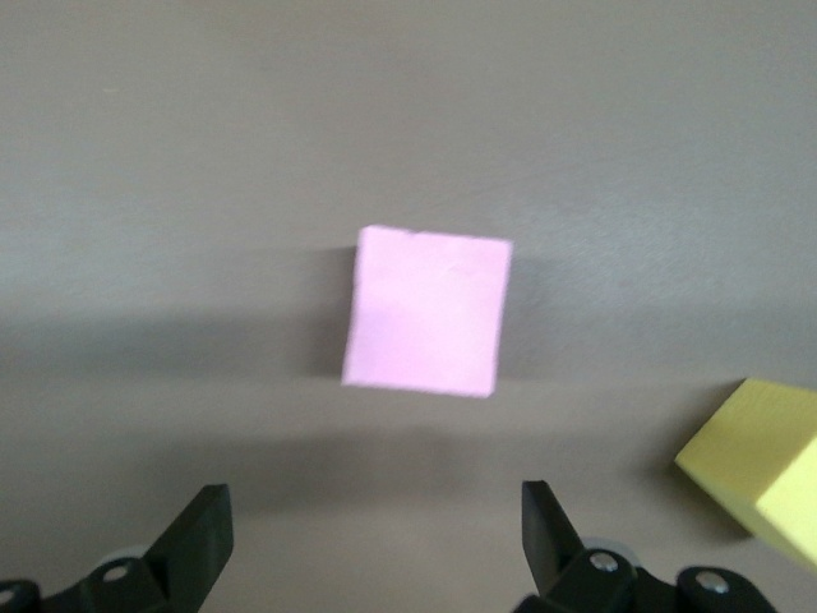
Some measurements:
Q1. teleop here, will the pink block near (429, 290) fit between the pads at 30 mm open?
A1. no

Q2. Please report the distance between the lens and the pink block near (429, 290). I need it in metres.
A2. 0.199 m

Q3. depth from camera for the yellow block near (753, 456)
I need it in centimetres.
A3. 22.0 cm

